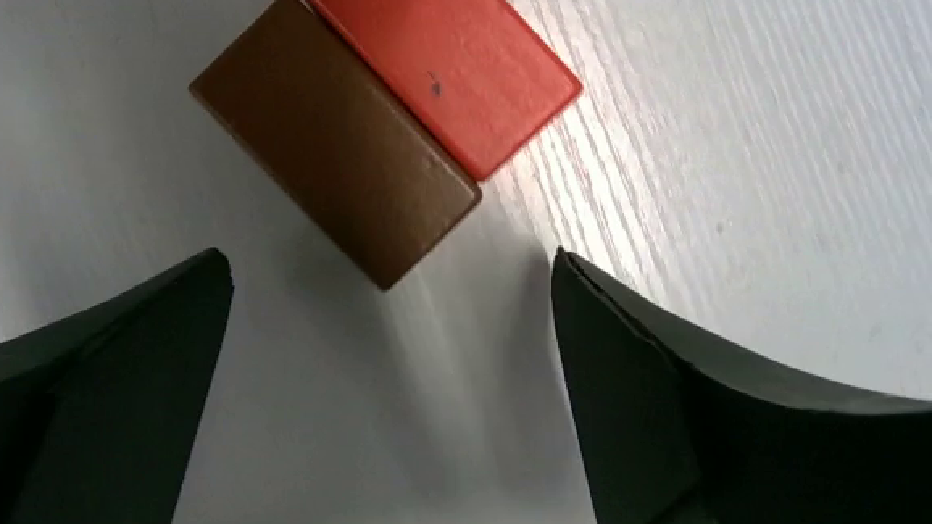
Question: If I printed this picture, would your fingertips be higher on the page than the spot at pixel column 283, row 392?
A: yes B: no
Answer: A

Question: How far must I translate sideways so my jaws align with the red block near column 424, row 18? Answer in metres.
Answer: 0.008 m right

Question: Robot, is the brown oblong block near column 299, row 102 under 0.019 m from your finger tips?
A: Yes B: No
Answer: B

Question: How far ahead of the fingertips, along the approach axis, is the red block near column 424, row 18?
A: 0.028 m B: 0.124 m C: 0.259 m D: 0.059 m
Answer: A

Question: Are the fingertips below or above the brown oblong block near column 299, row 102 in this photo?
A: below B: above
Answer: A

